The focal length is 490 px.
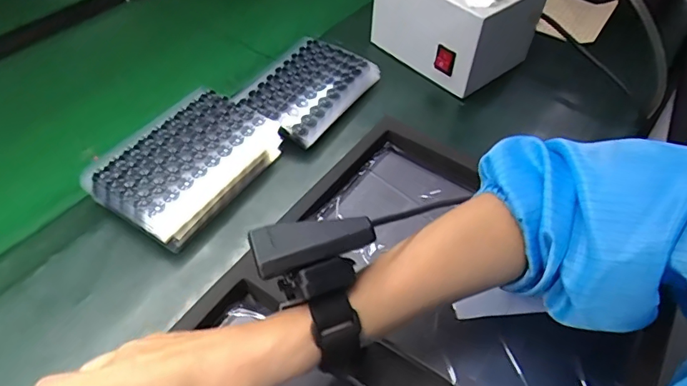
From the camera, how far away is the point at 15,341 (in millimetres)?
357

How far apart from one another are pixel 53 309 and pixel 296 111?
28.1cm

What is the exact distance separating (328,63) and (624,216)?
0.377 meters

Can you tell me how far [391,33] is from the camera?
1.949ft

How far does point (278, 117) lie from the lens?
502mm

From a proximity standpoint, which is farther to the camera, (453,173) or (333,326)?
(453,173)

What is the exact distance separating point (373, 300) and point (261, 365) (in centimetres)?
7.3

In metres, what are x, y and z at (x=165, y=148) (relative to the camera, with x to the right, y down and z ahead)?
(-0.161, -0.040, 0.439)

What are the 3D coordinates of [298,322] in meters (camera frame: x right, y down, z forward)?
(-0.025, 0.072, 0.268)

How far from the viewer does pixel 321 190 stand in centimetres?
44.9

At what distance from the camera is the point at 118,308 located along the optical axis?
379 mm

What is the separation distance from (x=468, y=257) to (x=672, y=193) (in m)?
0.111

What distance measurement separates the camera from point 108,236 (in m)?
0.423

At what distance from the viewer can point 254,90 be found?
1.699 ft

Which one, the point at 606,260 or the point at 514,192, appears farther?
the point at 514,192

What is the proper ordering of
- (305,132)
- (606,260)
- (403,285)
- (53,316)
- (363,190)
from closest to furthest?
1. (606,260)
2. (403,285)
3. (53,316)
4. (363,190)
5. (305,132)

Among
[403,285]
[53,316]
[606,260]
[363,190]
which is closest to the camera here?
[606,260]

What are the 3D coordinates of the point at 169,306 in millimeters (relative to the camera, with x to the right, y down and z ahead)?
(-137, 89, 383)

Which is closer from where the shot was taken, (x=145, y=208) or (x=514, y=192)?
(x=514, y=192)

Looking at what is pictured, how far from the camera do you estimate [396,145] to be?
48.2cm

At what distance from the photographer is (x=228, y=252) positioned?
16.43 inches

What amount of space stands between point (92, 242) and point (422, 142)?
0.308 m

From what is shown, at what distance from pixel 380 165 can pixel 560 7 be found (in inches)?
20.19
